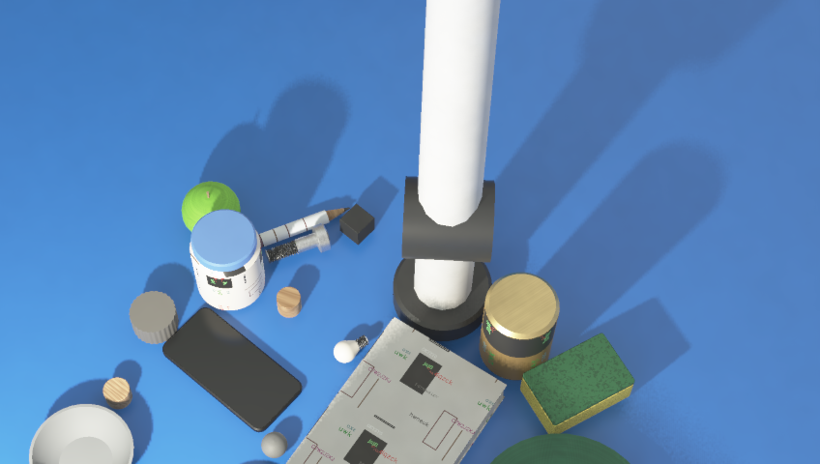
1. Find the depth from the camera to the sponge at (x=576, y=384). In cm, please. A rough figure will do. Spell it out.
one hundred fifty-eight centimetres
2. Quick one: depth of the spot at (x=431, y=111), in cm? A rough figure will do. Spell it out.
one hundred thirty-seven centimetres
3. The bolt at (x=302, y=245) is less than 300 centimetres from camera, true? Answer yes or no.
yes
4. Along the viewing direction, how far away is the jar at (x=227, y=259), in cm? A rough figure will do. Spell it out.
one hundred fifty-seven centimetres
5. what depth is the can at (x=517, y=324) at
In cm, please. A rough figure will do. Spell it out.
one hundred fifty-three centimetres
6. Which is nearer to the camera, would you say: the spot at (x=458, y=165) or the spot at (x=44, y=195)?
the spot at (x=458, y=165)
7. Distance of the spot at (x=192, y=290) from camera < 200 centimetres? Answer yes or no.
yes
